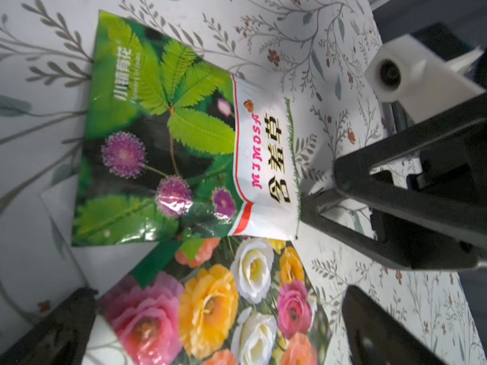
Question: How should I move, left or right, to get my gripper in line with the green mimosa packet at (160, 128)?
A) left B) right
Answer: A

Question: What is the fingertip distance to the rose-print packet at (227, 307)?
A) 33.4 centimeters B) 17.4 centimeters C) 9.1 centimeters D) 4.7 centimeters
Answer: D

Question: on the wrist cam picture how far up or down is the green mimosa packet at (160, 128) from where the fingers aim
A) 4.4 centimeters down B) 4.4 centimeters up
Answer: B

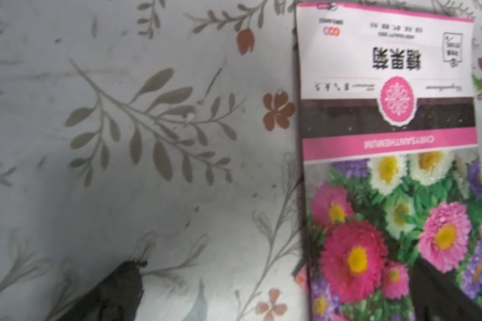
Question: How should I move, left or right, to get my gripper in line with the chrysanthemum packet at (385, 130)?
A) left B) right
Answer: B

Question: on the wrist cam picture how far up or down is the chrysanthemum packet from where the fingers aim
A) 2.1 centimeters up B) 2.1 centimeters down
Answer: A

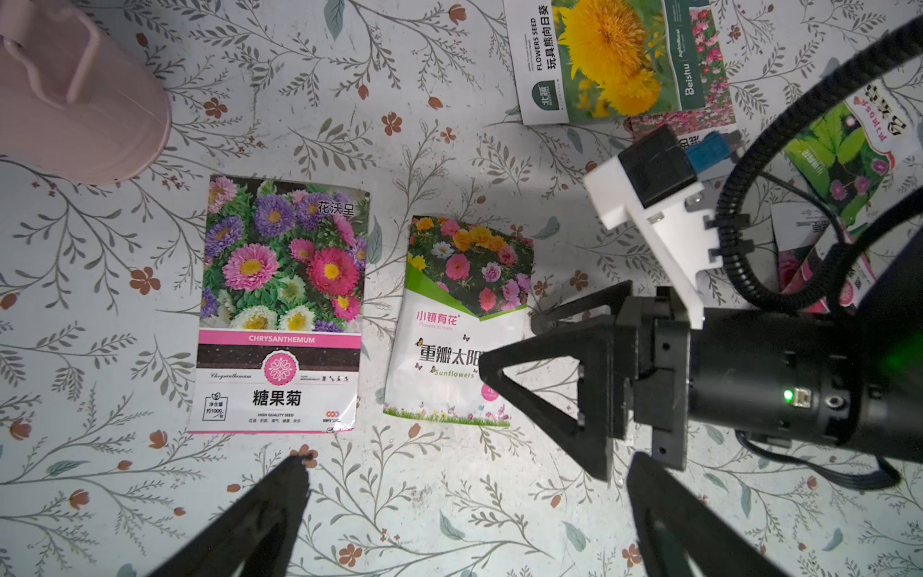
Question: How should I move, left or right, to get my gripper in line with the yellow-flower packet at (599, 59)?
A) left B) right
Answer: B

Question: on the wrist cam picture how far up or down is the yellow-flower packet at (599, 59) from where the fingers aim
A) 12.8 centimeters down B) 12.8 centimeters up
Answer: B

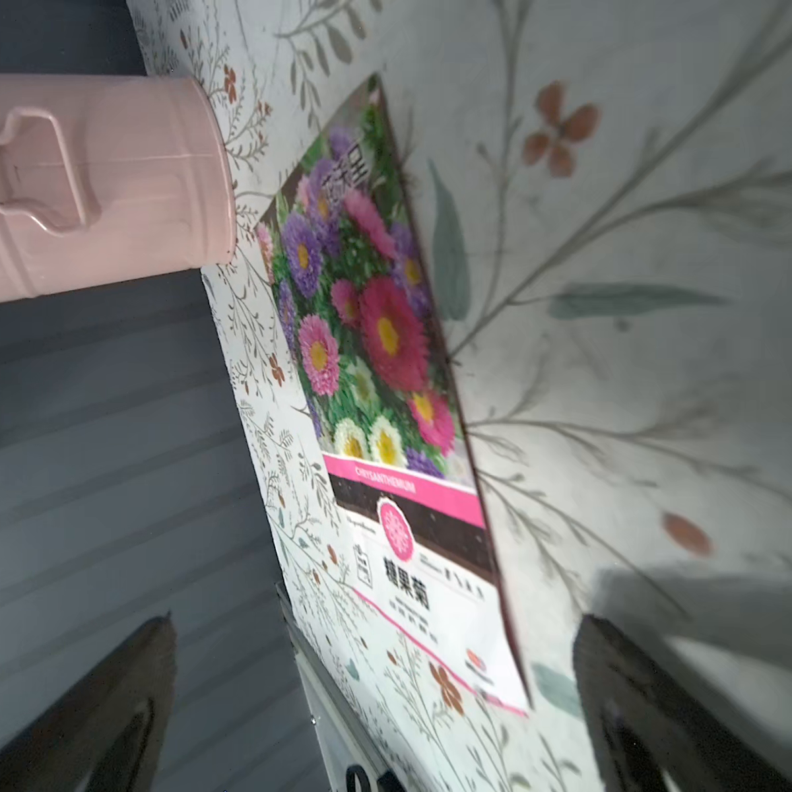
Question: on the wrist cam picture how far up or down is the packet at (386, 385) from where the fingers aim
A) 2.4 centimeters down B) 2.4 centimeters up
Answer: B

